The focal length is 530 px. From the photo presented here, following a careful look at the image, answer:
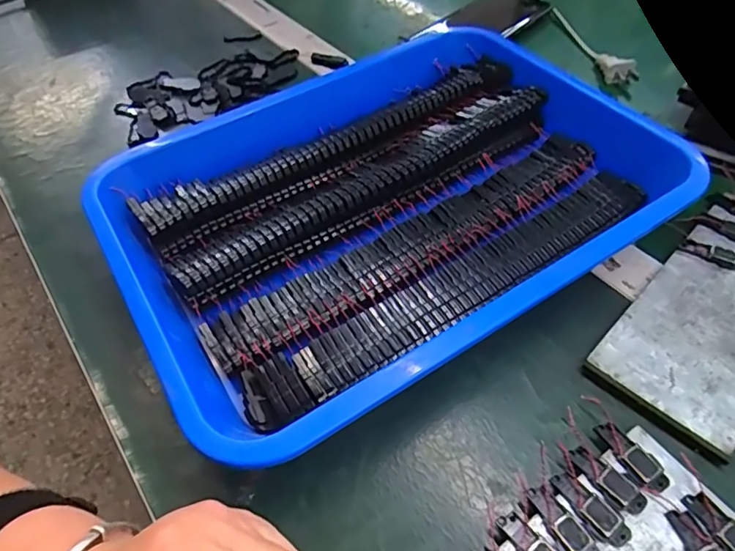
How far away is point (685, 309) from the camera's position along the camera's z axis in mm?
321

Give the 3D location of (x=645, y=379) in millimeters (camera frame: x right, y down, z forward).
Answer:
(154, 58, 291)

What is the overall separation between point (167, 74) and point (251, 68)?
3.20 inches

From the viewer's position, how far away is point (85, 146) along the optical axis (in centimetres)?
46.3

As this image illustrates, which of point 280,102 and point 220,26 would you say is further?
point 220,26

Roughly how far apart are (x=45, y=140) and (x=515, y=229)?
1.353ft

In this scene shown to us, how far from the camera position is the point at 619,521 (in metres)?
0.245

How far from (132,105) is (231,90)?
10.3 centimetres

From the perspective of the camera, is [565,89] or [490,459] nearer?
[490,459]

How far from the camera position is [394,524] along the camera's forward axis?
0.258 m

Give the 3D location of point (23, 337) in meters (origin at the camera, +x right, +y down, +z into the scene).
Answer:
(-0.863, 0.155, 1.317)

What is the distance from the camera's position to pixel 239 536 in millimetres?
179

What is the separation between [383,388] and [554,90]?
1.034ft

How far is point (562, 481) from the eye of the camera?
258 mm

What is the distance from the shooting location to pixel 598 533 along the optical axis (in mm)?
242

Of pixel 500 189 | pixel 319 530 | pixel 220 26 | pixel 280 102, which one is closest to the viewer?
pixel 319 530

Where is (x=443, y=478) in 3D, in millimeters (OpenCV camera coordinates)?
(39, 105, 271)

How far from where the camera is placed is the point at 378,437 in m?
0.285

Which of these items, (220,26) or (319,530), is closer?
(319,530)

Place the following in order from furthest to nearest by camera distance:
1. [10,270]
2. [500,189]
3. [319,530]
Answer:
[10,270], [500,189], [319,530]

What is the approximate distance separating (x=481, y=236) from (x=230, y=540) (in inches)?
9.66

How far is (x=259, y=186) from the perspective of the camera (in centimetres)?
37.4

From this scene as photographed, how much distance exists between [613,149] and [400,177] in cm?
16.7
